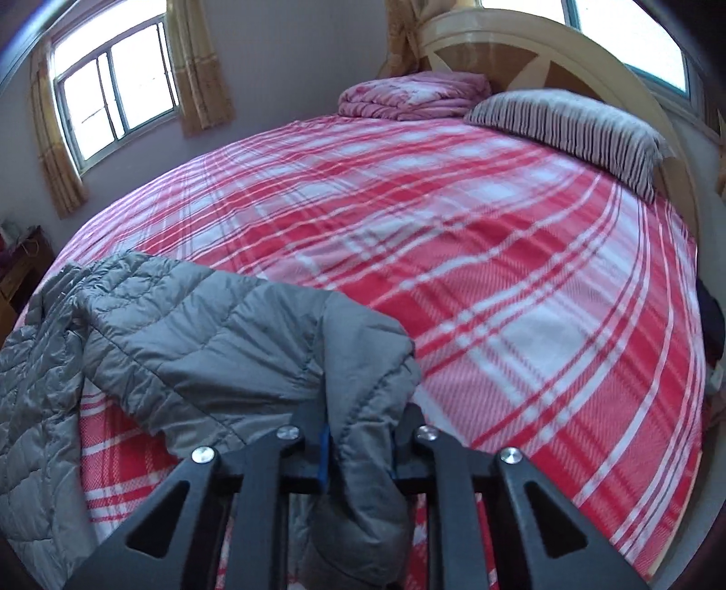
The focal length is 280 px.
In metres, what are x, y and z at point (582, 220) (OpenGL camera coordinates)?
(0.266, 0.105, -0.230)

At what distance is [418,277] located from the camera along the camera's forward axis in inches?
7.66

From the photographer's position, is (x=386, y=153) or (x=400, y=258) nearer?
(x=400, y=258)

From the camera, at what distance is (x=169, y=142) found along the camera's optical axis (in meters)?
1.397

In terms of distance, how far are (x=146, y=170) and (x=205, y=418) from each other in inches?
87.16

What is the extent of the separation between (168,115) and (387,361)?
7.383ft

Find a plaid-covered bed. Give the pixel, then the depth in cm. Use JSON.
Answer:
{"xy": [453, 254], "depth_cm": 20.8}

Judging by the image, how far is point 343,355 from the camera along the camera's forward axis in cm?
11.7

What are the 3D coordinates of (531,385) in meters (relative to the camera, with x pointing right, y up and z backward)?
(0.094, -0.040, -0.123)

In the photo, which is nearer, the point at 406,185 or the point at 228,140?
the point at 406,185

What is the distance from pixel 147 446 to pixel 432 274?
0.230m

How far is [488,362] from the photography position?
0.138 metres

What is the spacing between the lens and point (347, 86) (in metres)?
1.659

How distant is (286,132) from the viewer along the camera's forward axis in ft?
2.795

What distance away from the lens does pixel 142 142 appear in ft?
4.221

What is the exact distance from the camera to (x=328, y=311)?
13.9 centimetres

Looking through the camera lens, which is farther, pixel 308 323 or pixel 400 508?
pixel 308 323

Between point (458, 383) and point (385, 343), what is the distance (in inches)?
1.85
